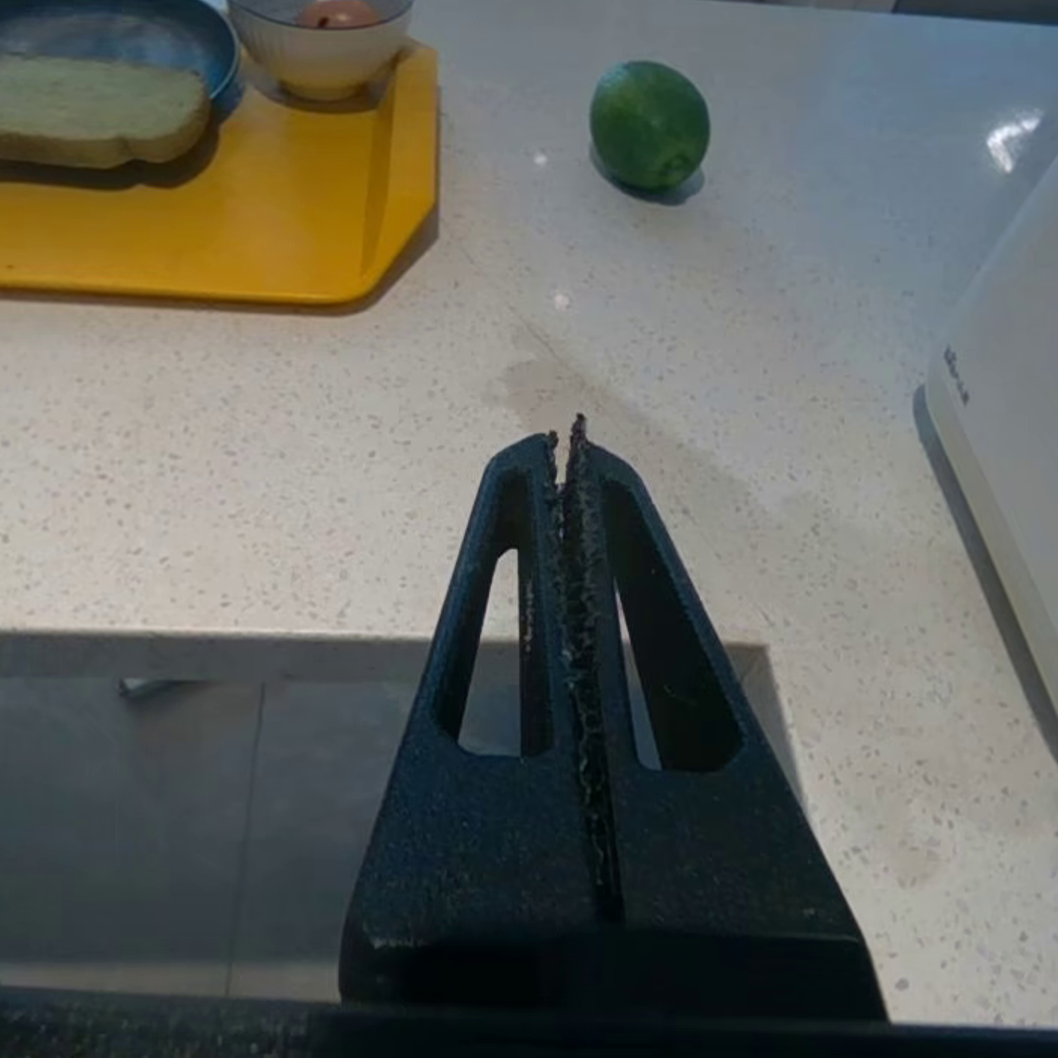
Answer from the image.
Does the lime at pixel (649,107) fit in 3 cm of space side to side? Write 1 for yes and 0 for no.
0
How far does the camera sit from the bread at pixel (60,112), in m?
0.528
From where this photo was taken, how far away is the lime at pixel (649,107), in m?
0.553
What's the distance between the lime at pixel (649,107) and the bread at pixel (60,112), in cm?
32.9
